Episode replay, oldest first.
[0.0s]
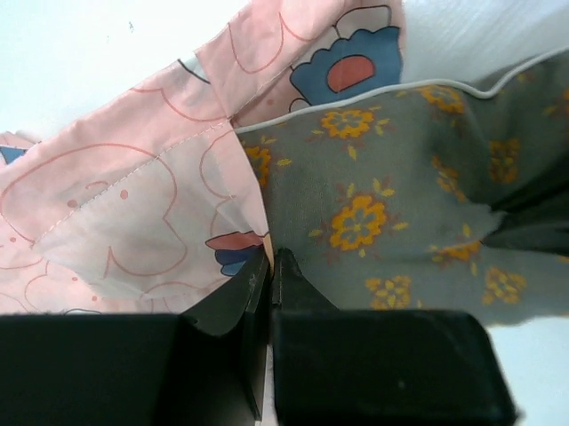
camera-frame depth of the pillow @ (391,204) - 6.4 inches
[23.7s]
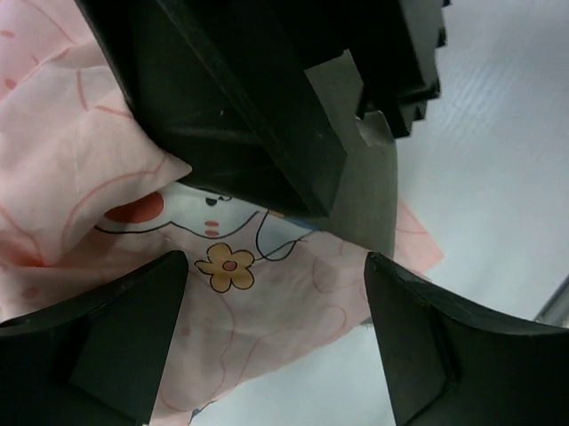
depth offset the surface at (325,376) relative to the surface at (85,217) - 6.9 inches
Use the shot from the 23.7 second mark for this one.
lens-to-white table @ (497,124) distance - 8.1 inches
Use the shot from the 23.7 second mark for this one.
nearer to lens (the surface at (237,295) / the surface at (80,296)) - the surface at (80,296)
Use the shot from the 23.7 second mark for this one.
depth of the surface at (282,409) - 11.8 inches
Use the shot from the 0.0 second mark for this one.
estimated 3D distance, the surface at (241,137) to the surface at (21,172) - 4.7 inches
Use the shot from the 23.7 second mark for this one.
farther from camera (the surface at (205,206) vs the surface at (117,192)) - the surface at (205,206)
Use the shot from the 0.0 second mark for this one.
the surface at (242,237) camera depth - 6.9 inches
